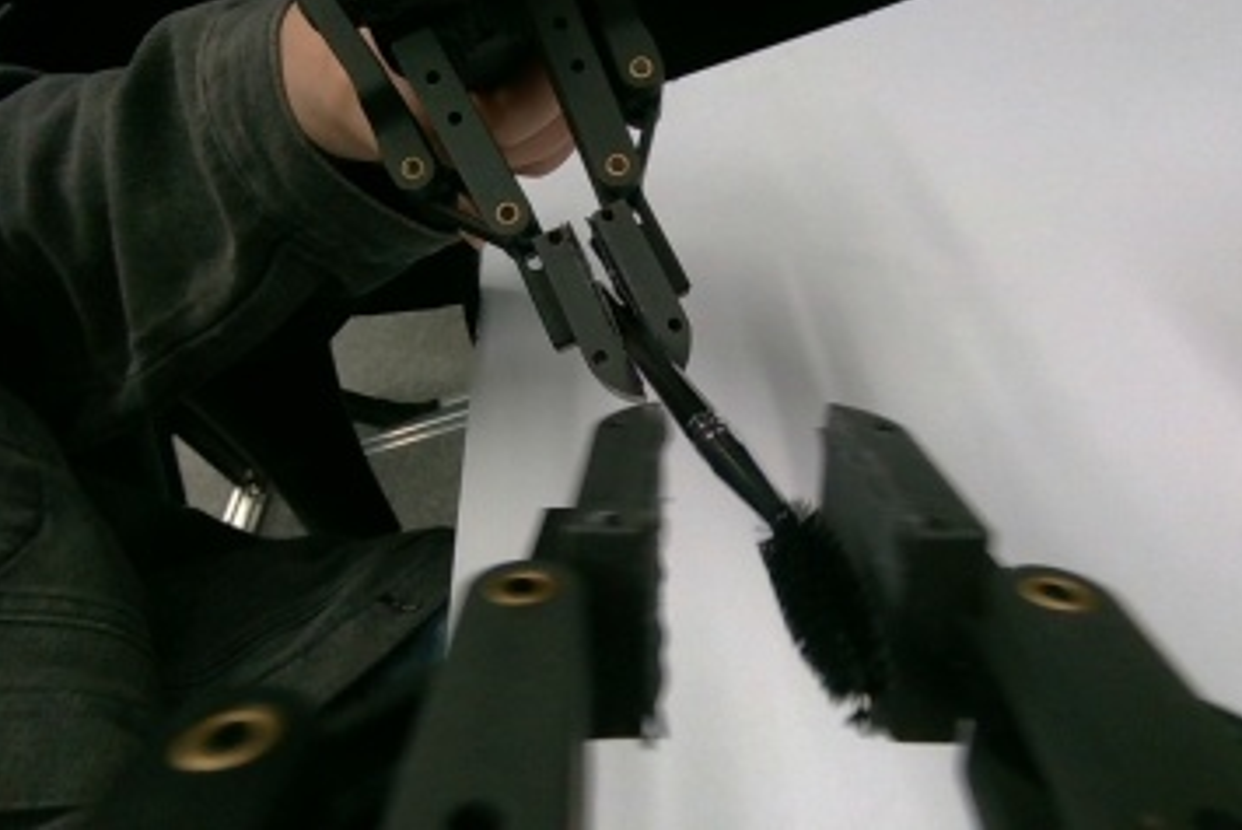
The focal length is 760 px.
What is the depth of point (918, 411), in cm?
26.0
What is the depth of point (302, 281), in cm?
30.2
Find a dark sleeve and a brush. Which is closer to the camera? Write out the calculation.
Dark sleeve: at (155, 218), depth ≈ 30.1 cm
Brush: at (813, 583), depth ≈ 10.1 cm
Comparison: 10.1 < 30.1
Answer: brush
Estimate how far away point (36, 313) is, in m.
0.35
